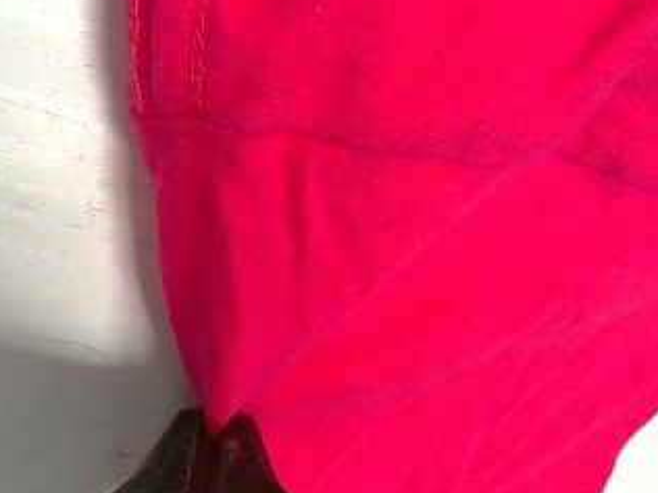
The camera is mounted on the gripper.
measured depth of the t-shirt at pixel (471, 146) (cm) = 14.9
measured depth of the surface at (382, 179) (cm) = 14.2
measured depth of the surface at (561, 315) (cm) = 19.8
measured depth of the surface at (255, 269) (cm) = 13.3
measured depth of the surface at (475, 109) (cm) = 14.4
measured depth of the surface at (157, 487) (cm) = 10.0
